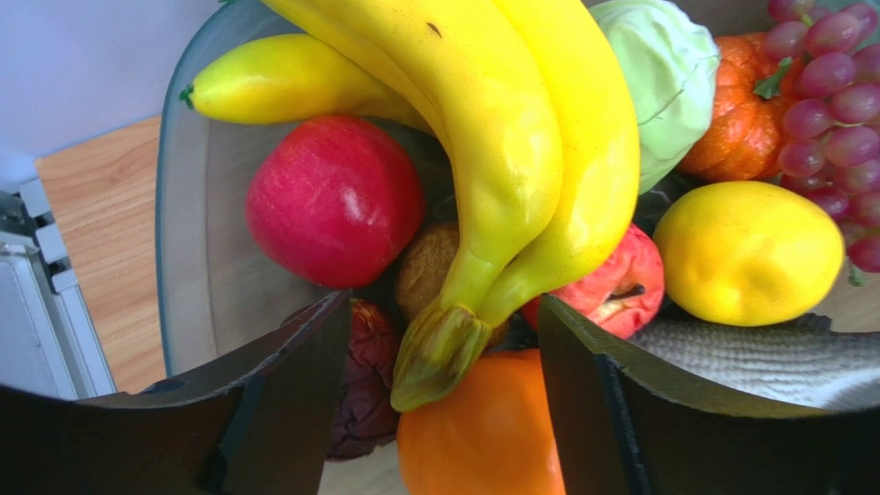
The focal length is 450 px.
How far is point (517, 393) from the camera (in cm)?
16.1
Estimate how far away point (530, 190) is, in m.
0.141
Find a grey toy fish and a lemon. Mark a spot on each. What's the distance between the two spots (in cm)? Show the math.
Grey toy fish: pixel (795, 363), depth ≈ 20.8 cm
Lemon: pixel (746, 239), depth ≈ 19.8 cm
Difference across the image ≈ 6.6 cm
Depth difference = 20.8 - 19.8 = 1.0 cm
Distance = sqrt(difference across the image^2 + depth difference^2) = sqrt(6.6^2 + 1.0^2) = 6.7 cm
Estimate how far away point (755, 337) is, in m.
0.219
